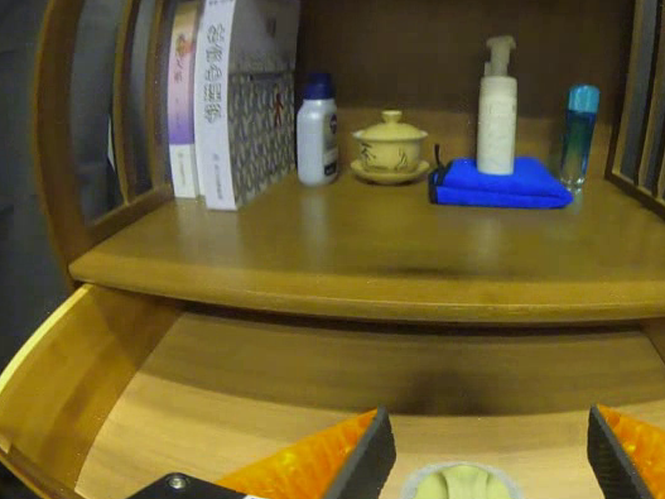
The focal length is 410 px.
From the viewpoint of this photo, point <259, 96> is 40 cm away.
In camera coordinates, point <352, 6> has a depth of 45 cm.
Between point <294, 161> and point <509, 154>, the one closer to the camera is point <509, 154>.
